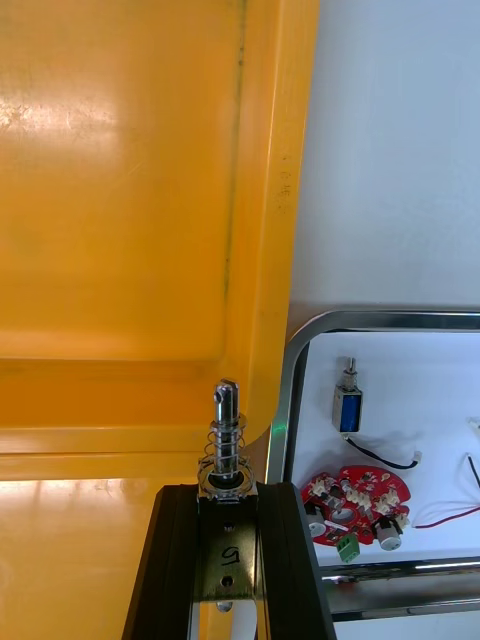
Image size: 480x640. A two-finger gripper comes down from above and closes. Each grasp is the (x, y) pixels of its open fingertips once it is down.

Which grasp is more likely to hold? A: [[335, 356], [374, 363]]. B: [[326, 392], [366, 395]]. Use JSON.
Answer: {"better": "B", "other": "slips"}

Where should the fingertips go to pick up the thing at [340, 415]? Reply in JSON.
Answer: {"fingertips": [[320, 394], [371, 393]]}

